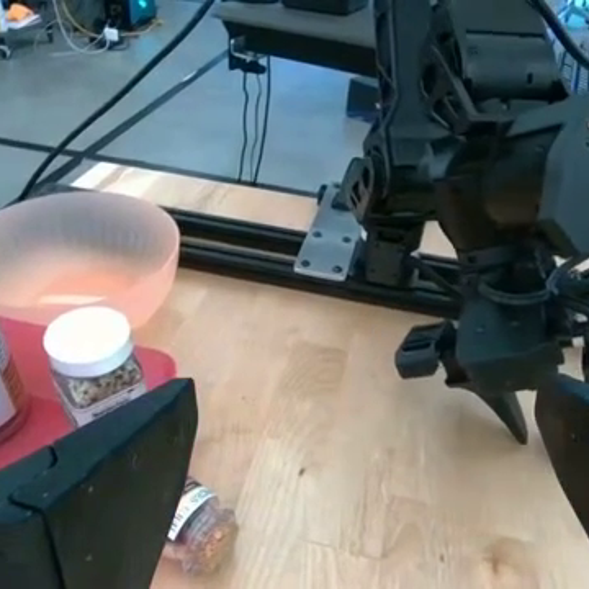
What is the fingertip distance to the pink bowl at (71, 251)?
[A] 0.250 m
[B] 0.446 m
B
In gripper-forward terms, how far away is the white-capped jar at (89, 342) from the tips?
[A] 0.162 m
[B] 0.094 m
A
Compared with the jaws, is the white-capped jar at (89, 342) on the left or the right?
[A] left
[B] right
A
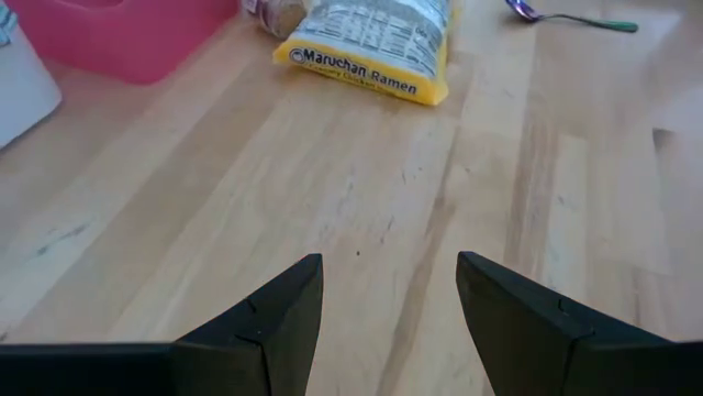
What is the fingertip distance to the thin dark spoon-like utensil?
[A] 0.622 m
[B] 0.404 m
B
